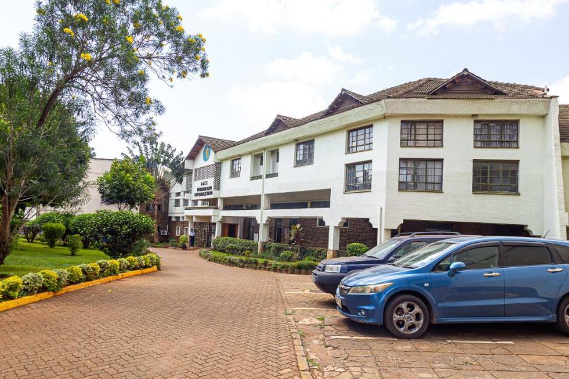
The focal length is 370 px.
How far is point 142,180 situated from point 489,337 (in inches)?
1202

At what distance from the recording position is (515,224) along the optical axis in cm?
1589

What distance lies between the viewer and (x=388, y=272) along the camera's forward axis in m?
6.40

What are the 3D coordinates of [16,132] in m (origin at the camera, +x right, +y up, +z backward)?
(-6.56, 1.40, -8.89)

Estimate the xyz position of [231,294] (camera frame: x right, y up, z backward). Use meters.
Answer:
(-1.55, -3.04, -10.55)

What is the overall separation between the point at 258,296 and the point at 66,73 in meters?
8.02

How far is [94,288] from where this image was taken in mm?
10070

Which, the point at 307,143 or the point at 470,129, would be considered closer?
the point at 470,129

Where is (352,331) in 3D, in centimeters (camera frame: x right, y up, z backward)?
(121, -256, -659)

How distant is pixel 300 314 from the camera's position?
8192 millimetres

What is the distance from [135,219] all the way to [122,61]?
6643 mm

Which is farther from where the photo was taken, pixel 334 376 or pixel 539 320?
pixel 539 320

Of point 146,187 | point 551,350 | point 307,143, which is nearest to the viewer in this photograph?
point 551,350

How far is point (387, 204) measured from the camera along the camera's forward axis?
16028mm

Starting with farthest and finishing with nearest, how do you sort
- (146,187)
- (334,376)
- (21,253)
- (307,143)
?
1. (146,187)
2. (307,143)
3. (21,253)
4. (334,376)

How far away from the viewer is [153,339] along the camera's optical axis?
227 inches

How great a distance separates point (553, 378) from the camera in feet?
14.8

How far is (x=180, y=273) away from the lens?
1505cm

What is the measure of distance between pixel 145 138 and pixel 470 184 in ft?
43.3

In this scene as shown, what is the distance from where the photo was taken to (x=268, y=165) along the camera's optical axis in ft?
81.7

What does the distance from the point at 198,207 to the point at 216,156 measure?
20.5 feet

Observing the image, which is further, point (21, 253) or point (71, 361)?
point (21, 253)

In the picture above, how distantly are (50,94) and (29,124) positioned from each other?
1.03 meters
